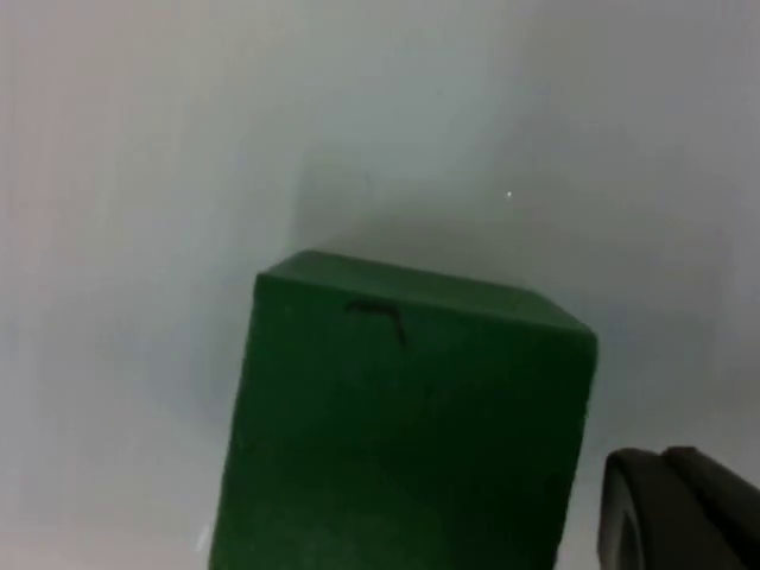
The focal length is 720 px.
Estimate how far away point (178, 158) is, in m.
0.15
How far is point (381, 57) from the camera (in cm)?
14.8
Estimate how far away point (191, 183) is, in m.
0.15
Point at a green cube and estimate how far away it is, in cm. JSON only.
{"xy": [405, 417], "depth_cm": 10.2}
